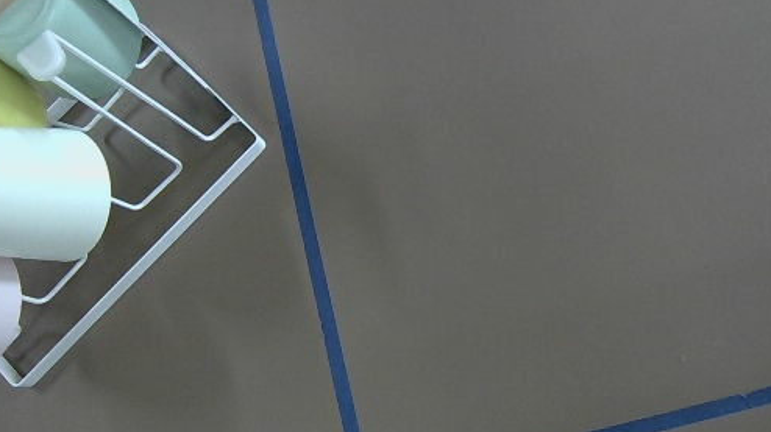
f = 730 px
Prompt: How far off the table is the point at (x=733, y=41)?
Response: approximately 0 mm

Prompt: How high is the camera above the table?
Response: approximately 455 mm

